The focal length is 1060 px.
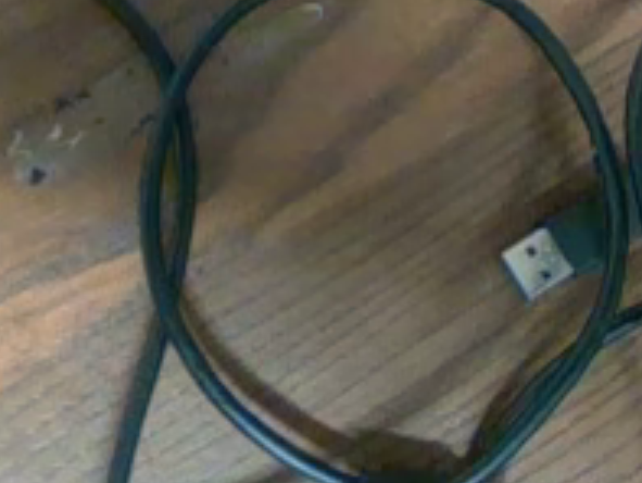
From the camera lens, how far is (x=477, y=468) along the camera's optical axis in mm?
233

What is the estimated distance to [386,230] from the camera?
0.246 metres

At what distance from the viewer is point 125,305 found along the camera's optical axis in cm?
23.9

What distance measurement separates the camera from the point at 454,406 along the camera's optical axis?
242mm

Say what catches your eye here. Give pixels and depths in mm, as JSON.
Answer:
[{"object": "USB plug", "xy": [532, 265], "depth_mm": 246}]

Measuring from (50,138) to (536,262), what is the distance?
0.378ft

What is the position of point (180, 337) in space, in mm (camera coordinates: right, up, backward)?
(-31, -21, -234)

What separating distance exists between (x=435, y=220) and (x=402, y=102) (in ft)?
0.094

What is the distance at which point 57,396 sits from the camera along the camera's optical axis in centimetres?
23.5

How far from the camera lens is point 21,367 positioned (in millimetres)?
235

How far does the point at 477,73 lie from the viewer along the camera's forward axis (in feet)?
0.830

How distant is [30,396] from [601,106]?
0.486 feet

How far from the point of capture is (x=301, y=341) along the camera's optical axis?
241 mm

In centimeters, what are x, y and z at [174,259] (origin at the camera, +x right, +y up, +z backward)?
(-3.4, -0.4, -24.0)

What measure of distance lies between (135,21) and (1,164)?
4.6cm
